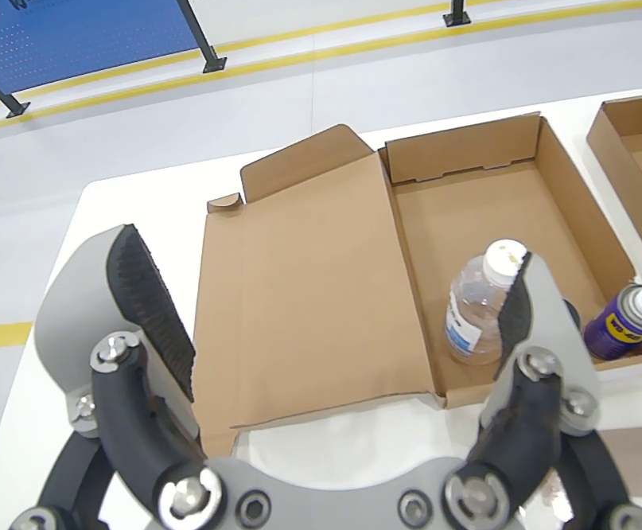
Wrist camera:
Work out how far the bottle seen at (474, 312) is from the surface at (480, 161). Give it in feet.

Approx. 0.9 ft.

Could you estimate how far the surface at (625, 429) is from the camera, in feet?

Approx. 1.1 ft.

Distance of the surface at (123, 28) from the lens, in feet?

Approx. 7.1 ft.

